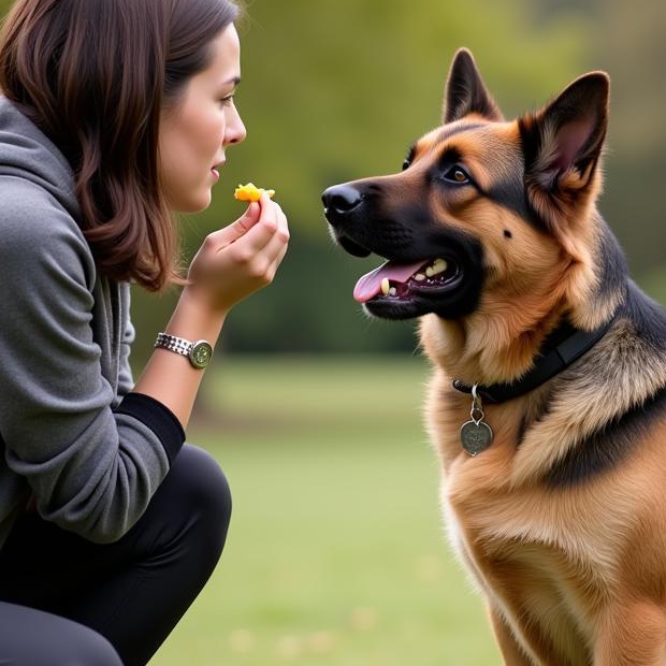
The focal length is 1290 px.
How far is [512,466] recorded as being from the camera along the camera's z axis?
135 inches

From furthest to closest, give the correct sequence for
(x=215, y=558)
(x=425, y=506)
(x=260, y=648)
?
(x=425, y=506) → (x=260, y=648) → (x=215, y=558)

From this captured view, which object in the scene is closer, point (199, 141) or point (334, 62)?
point (199, 141)

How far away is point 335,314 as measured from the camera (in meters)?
41.3

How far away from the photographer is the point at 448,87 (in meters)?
4.14

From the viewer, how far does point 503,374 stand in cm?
363

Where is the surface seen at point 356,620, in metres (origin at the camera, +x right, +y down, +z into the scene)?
(0.15, 1.87, 8.36)

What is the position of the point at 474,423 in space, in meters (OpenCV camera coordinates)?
(0.40, 0.25, 3.61)

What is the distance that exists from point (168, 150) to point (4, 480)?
2.85 feet

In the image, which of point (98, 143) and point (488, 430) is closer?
point (98, 143)

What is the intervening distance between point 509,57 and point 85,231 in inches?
792

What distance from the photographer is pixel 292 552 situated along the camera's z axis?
11017 mm

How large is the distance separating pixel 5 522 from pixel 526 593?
138cm

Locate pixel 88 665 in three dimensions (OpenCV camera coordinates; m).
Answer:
(-0.53, 0.72, 2.82)

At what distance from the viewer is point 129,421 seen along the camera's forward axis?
3043 mm

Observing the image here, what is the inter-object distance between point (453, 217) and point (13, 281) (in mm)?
1388

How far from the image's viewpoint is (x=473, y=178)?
3680mm

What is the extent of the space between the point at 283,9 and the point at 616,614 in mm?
18821

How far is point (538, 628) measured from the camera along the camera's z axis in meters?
3.50

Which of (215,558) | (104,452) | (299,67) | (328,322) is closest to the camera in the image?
(104,452)

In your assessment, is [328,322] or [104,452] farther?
[328,322]

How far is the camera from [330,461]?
58.6ft

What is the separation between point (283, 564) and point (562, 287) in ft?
23.9
